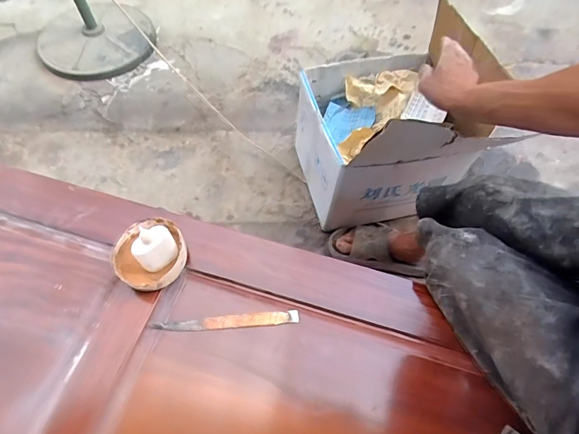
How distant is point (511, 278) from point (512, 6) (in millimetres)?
1671

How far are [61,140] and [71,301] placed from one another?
3.117ft

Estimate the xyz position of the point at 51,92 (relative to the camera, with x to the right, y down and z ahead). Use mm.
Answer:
(-900, -471, 1451)

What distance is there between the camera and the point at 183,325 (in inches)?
20.09

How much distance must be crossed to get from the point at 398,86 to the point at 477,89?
1.581 feet

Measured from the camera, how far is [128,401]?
18.26 inches

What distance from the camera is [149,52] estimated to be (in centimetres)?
159.3

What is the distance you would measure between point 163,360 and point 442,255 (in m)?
0.387

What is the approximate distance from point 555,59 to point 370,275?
58.57 inches

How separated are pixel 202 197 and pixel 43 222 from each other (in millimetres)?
563

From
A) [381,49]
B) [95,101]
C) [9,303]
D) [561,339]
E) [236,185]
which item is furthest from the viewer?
[381,49]

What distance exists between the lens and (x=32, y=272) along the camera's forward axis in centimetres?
54.5

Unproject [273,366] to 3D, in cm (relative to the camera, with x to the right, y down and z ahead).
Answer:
(-2.0, 19.2, 49.3)

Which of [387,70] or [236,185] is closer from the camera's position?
[387,70]

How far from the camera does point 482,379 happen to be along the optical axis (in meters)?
0.489

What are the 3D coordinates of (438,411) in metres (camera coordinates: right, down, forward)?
(0.184, 0.240, 0.473)

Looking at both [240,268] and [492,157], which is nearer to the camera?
[240,268]

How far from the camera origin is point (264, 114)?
1.427 metres

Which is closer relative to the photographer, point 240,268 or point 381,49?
point 240,268

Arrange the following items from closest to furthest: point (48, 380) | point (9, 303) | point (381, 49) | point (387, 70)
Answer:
1. point (48, 380)
2. point (9, 303)
3. point (387, 70)
4. point (381, 49)

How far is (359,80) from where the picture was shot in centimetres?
106.1

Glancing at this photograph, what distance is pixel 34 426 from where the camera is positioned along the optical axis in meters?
0.447

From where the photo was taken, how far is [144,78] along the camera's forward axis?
151.8 centimetres
